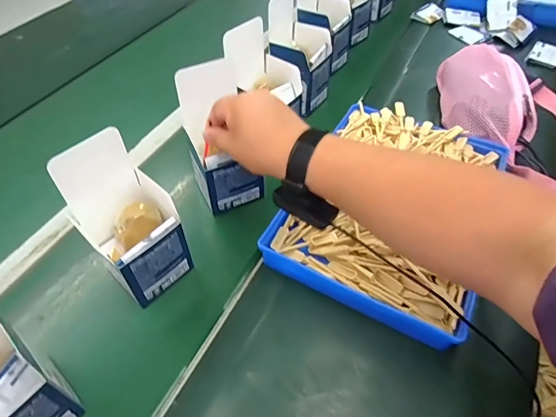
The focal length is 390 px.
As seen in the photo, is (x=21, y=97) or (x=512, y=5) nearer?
(x=21, y=97)

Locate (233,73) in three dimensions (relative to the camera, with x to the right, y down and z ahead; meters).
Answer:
(-0.058, -0.177, 0.494)

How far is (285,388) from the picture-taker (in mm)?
397

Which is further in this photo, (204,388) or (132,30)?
(132,30)

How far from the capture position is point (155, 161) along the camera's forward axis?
2.882ft

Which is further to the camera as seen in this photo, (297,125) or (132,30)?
(132,30)

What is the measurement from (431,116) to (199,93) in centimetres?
41.3

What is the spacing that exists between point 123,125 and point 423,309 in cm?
71.8

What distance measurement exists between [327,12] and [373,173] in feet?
1.803

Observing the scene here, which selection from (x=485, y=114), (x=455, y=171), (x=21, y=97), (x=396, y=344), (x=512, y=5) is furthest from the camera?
(x=512, y=5)

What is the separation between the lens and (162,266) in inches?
17.14

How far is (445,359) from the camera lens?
1.395ft

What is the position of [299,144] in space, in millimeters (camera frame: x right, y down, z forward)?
(20, -64, 380)

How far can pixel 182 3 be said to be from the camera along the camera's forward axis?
100.6 cm

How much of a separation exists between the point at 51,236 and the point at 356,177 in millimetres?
421

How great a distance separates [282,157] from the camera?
0.384m

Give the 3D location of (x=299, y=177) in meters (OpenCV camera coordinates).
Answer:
(0.021, -0.031, 0.383)

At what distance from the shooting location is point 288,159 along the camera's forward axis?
1.259ft

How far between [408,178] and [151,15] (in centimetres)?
88.8

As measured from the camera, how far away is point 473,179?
308mm

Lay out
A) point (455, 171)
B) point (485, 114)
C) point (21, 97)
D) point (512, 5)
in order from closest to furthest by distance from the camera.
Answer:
point (455, 171)
point (485, 114)
point (21, 97)
point (512, 5)

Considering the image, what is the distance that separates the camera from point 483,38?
83.3 cm

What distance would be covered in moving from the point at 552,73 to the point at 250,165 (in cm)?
69.6
